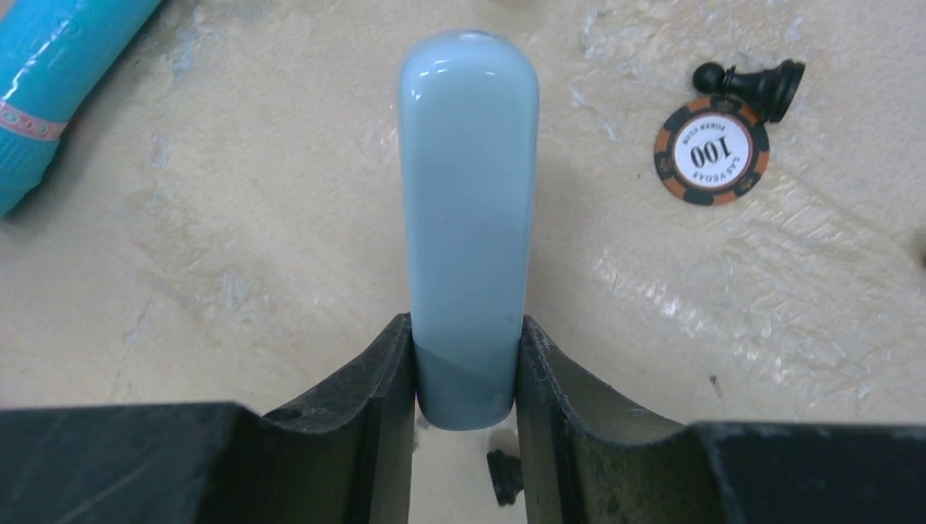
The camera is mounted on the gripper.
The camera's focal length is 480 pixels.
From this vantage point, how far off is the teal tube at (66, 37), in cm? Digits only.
18.5
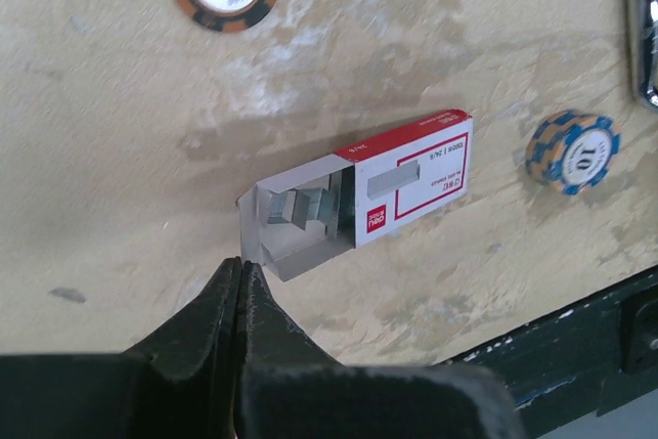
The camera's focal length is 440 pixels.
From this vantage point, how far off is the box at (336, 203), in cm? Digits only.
16.8
